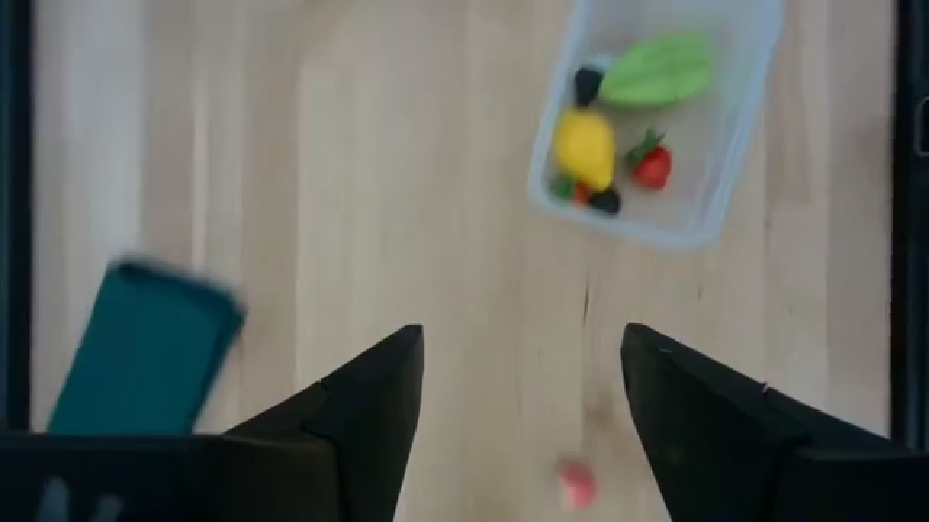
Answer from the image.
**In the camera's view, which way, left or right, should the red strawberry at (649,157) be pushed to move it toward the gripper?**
left

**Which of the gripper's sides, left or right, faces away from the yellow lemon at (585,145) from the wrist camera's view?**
left

